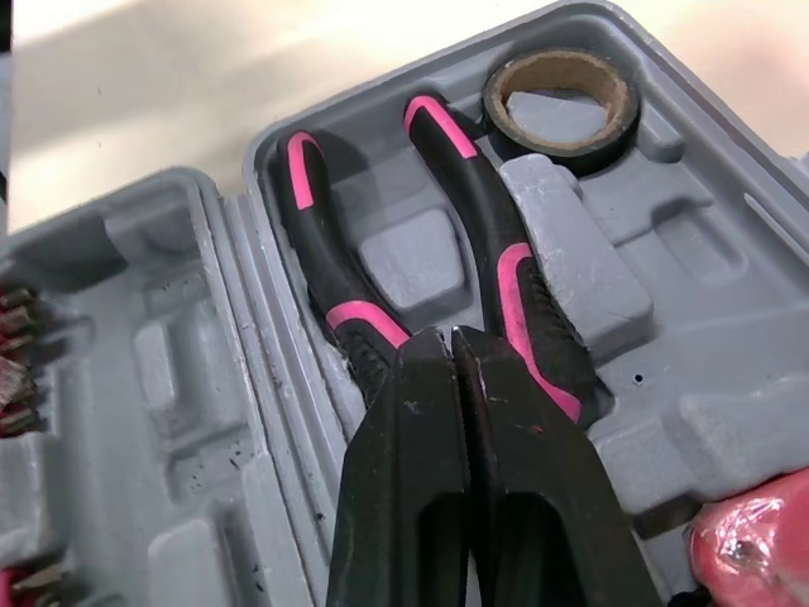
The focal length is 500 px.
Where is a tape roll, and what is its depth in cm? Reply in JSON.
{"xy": [558, 68], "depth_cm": 14.9}
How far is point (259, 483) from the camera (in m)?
0.105
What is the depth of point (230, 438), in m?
0.121
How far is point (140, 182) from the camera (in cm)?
14.2
